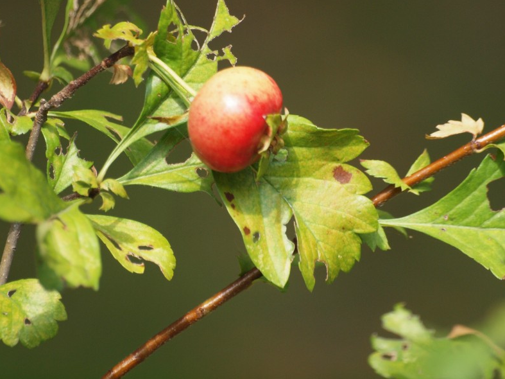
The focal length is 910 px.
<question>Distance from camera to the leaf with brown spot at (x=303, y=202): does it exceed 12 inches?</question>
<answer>no</answer>
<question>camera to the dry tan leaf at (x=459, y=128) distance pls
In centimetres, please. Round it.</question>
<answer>13 centimetres or so.</answer>
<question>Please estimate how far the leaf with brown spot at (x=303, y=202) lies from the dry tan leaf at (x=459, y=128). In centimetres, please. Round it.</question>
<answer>3 centimetres or so.</answer>
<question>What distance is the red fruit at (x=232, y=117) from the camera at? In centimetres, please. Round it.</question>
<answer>Estimated at 12 centimetres.</answer>
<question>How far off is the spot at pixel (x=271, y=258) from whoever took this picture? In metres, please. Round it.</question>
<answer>Close to 0.13 metres.</answer>
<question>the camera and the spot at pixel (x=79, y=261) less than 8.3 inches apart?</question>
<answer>yes</answer>
